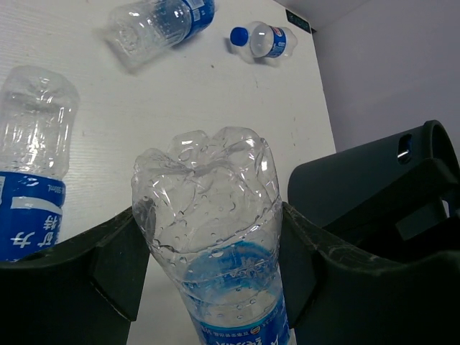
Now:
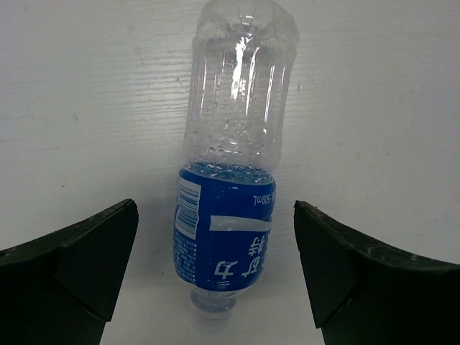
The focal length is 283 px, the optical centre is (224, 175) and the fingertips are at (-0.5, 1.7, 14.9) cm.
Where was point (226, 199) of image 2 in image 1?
[26, 185]
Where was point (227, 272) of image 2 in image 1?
[25, 242]
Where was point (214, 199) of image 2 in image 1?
[16, 185]
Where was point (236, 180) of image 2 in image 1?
[34, 174]
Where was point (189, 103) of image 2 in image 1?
out of view
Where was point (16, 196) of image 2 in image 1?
out of view
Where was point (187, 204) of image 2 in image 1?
out of view
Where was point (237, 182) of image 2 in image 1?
[35, 174]
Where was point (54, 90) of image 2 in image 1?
out of view
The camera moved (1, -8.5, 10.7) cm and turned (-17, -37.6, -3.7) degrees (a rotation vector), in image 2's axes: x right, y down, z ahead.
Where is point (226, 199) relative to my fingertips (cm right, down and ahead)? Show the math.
Match in image 1: (26, 185)
Lens distortion: small
With the camera's turn undone = (26, 185) rotated by (17, 37.6, 3.7) degrees = (238, 97)
Shift in y = 97 - 199 = -102 px
Pixels from centre = 97 - 175 = -78 px
Depth = (focal length * move down - pixels from centre * move ahead) / shift = (283 * (-8.5) - (-78) * 10.7) / (-102) = (-2405.5 - (-834.6)) / (-102) = -1570.9 / (-102) = 15.4 cm
Right of the camera = (x - centre x) * depth / focal length = (226 - 224) * 15.4 / 283 = 0.1 cm
Down from the camera = (y - centre y) * depth / focal length = (199 - 175) * 15.4 / 283 = 1.3 cm
Offset = (right, down, depth) - fingertips = (0.1, 1.3, 15.4) - (-0.5, 1.7, 14.9) = (0.6, -0.4, 0.5) cm
Is that point where the fingertips would close? maybe
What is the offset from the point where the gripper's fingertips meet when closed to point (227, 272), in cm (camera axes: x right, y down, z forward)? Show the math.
Match in image 1: (25, 242)
Lens distortion: small
With the camera's turn undone = (25, 242) rotated by (17, 37.6, 3.7) degrees = (238, 145)
Shift in y = 145 - 272 = -127 px
Pixels from centre = 145 - 175 = -30 px
Depth = (focal length * move down - pixels from centre * move ahead) / shift = (283 * (-8.5) - (-30) * 10.7) / (-127) = (-2405.5 - (-321)) / (-127) = -2084.5 / (-127) = 16.4 cm
Right of the camera = (x - centre x) * depth / focal length = (227 - 224) * 16.4 / 283 = 0.2 cm
Down from the camera = (y - centre y) * depth / focal length = (272 - 175) * 16.4 / 283 = 5.6 cm
Offset = (right, down, depth) - fingertips = (0.2, 5.6, 16.4) - (-0.5, 1.7, 14.9) = (0.7, 3.9, 1.5) cm
Is that point where the fingertips would close? no
